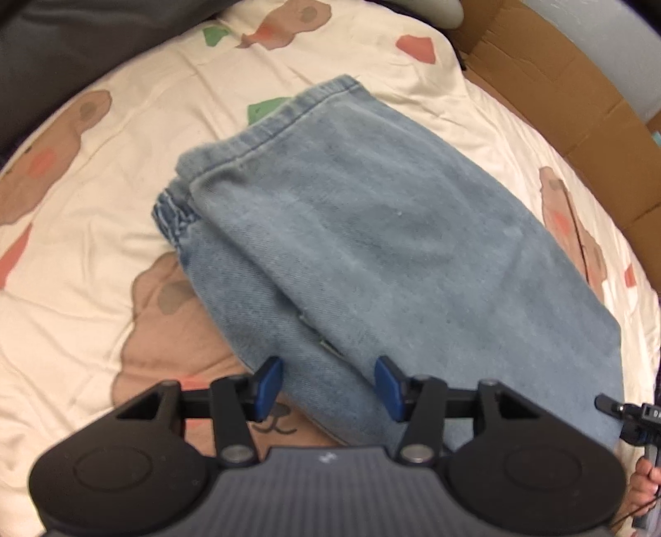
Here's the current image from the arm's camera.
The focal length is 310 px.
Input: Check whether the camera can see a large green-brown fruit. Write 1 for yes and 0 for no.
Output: 0
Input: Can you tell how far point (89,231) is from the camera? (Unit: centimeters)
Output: Roughly 18.1 centimetres.
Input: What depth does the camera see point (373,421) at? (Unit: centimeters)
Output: About 16.1 centimetres.
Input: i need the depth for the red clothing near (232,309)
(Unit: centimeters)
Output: This photo doesn't show any red clothing.
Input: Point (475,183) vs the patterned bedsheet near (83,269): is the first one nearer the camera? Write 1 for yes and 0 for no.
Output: 0
